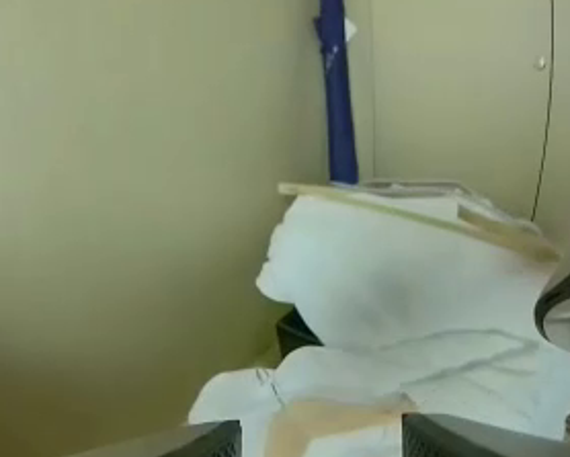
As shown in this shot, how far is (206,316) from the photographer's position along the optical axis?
52.7 cm

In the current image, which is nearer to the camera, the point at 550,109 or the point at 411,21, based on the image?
the point at 550,109

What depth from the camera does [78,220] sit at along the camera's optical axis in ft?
1.176

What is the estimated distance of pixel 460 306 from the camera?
306 mm

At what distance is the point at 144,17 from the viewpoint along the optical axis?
0.373 metres

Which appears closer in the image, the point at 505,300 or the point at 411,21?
the point at 505,300

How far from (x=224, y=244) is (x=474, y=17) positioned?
63.3 cm

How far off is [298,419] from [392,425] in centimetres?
9.3

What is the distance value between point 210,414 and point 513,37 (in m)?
0.756

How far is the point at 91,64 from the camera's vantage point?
0.339 metres

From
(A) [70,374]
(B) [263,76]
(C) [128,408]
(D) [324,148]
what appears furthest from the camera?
(D) [324,148]

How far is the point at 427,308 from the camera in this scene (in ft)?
1.050

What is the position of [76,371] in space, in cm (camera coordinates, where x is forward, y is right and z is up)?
(36.2, -29.1, -18.7)

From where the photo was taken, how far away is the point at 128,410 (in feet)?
1.382

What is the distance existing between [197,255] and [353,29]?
579 mm

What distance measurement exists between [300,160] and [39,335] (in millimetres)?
546

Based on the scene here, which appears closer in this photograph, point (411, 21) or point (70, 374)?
point (70, 374)

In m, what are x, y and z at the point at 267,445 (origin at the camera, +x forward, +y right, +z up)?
(0.264, -0.022, -0.214)

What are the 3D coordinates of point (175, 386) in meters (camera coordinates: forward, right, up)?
(0.488, -0.196, -0.269)

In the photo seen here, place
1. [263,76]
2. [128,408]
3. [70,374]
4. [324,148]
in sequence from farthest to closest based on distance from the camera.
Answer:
[324,148], [263,76], [128,408], [70,374]

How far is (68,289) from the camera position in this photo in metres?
0.354

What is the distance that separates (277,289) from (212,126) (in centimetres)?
27.9

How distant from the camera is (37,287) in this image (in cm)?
32.5
